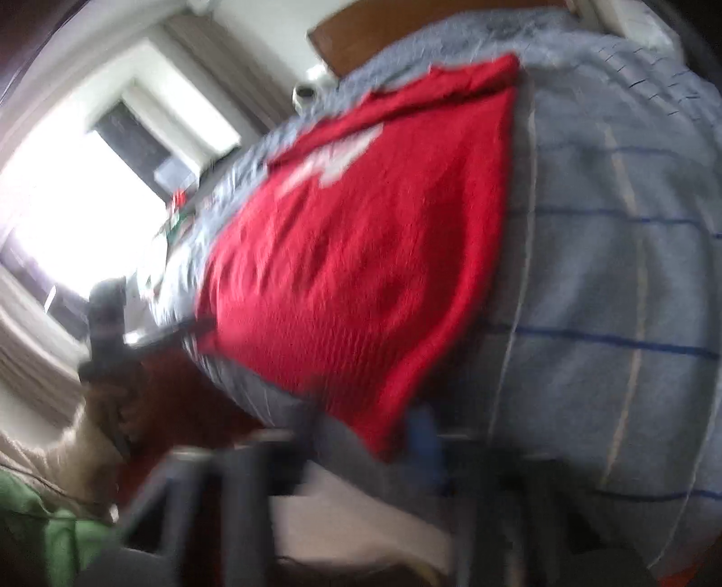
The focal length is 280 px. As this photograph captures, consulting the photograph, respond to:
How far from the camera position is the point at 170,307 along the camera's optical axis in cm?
40.0

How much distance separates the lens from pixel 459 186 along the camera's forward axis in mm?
135

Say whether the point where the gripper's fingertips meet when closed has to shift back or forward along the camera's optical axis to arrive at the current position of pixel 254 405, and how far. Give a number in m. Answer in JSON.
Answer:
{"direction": "forward", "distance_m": 0.063}

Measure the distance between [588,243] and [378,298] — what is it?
10.1 cm

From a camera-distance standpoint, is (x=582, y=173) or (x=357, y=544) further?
(x=357, y=544)

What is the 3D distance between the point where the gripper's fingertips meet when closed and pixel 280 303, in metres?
0.09

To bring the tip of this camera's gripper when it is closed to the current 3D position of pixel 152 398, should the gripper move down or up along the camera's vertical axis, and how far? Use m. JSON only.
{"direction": "down", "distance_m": 0.074}

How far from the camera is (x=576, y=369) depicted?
0.243 feet

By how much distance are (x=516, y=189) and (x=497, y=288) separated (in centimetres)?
5.9

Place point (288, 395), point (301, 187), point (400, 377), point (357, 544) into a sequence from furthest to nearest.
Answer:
point (357, 544)
point (301, 187)
point (288, 395)
point (400, 377)

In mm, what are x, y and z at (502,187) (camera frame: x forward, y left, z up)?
(119, -69, 62)

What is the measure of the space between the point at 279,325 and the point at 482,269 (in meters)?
0.13

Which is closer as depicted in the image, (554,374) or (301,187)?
(554,374)

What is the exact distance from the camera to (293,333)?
6.41 inches

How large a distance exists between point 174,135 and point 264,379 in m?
3.17

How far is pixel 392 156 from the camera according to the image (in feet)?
0.62

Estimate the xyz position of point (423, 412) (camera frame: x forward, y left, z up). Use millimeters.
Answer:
(101, -22, -39)

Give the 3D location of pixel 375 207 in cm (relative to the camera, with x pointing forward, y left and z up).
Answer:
(16.3, -0.7, 6.2)

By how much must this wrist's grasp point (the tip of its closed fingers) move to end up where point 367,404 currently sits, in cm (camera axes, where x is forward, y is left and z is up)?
(-0.5, 0.0, -0.8)

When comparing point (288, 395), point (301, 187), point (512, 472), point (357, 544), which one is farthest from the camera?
point (357, 544)

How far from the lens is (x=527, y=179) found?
0.382 feet

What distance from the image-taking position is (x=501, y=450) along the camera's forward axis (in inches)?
3.32

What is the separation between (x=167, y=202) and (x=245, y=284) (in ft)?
9.99

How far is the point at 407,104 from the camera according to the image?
235mm

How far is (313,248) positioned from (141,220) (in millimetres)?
3191

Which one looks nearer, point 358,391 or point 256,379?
point 358,391

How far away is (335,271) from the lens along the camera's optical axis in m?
0.16
